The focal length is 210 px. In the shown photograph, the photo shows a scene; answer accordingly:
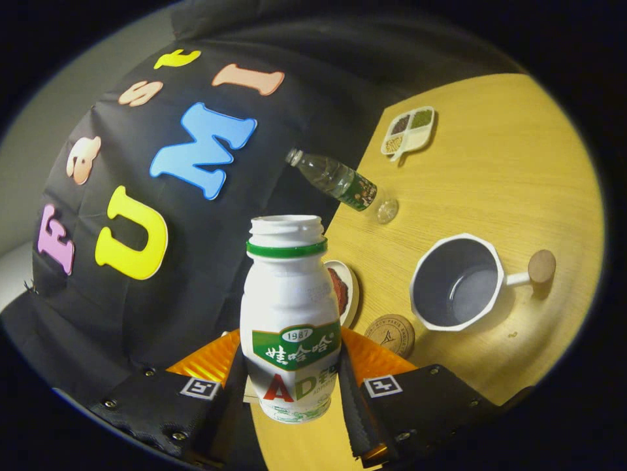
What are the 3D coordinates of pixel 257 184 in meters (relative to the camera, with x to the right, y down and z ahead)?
(-0.173, -0.185, 0.633)

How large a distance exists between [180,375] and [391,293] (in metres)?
0.29

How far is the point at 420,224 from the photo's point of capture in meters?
0.31

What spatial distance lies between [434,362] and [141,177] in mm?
885

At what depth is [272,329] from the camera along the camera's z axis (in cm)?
8.8

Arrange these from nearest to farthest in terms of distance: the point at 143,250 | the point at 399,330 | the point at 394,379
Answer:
the point at 394,379 → the point at 399,330 → the point at 143,250

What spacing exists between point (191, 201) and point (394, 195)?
0.57 meters

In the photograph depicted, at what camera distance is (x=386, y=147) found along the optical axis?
0.51 metres

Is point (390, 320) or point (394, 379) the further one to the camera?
point (390, 320)

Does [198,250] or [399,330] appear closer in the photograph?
[399,330]

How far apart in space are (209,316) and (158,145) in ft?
2.32

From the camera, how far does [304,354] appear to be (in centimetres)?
9.0

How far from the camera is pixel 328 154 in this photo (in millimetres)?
684

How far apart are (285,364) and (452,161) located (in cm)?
38.9

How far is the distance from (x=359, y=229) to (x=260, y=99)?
0.63m

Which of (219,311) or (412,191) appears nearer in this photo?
(412,191)

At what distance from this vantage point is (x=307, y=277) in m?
0.10

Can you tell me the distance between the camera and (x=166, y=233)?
0.56 metres

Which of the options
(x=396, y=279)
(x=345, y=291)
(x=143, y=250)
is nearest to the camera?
(x=396, y=279)

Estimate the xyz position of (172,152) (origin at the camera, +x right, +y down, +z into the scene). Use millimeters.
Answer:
(-457, -327, 548)

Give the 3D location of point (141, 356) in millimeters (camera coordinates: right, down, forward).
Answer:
(-700, 570, 522)

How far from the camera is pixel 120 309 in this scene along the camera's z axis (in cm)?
50.7

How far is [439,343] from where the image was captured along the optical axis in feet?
0.59
